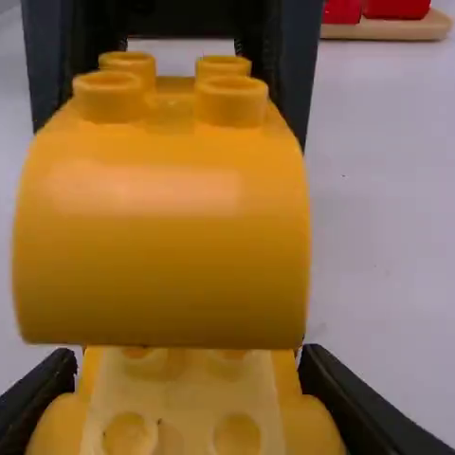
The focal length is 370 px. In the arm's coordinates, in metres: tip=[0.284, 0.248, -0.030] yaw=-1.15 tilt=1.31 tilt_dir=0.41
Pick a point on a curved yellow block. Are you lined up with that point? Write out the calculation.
Curved yellow block: pixel (161, 246)
Going straight down, the gripper lands at: (192, 368)
Gap right in the image ≈ -0.004 m
Gap up in the image ≈ -0.020 m (as if seen from straight overhead; perspective puts the point's pixel above the landing spot)
Image right, in the arm's axes = (cos(yaw), sin(yaw)) = (cos(-1.15), sin(-1.15)) = (0.408, -0.913)
Image up, in the arm's axes = (-sin(yaw), cos(yaw)) = (0.913, 0.408)
Move = gap right · image right + gap up · image up = -0.004 · (0.408, -0.913) + (-0.020) · (0.913, 0.408) = (-0.020, -0.005) m
New position = tip + move = (0.284, 0.248) + (-0.020, -0.005) = (0.264, 0.243) m
Distance to move = √((-0.020)² + (-0.005)²) = 0.021 m
Lined up (within 0.02 m)? 0.021 ≥ 0.02, so no
